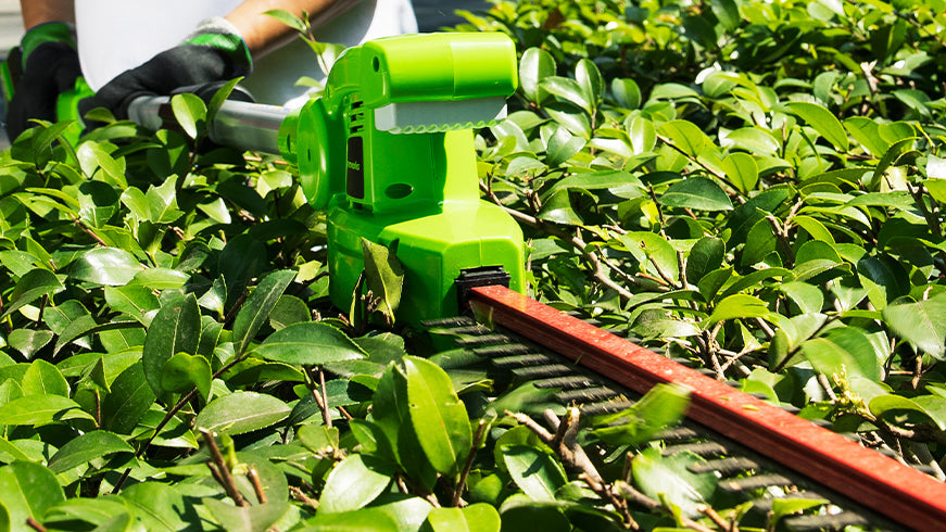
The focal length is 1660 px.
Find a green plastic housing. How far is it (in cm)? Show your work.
Location: (410, 163)
Edges: (405, 37), (414, 324)
Apparent span = √((414 - 405)² + (324 - 37)²) = 287 px
True span ≈ 21.5 cm
Depth = focal length × true span / apparent span = 1660 × 21.5 / 287 = 124.4 cm
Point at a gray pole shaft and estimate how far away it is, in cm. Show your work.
Location: (224, 124)
Edges: (128, 111), (278, 130)
Apparent span = √((278 - 128)² + (130 - 111)²) = 151 px
True span ≈ 13.7 cm
Depth = focal length × true span / apparent span = 1660 × 13.7 / 151 = 150.6 cm
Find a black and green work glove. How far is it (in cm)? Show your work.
Location: (179, 68)
Edges: (79, 110), (244, 42)
Apparent span = √((244 - 79)² + (110 - 42)²) = 178 px
True span ≈ 18.6 cm
Depth = focal length × true span / apparent span = 1660 × 18.6 / 178 = 173.5 cm
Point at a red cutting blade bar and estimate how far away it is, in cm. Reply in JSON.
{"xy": [787, 439], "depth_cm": 96.6}
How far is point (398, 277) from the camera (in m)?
1.207
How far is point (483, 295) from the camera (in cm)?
118.5
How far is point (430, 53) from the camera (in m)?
1.192
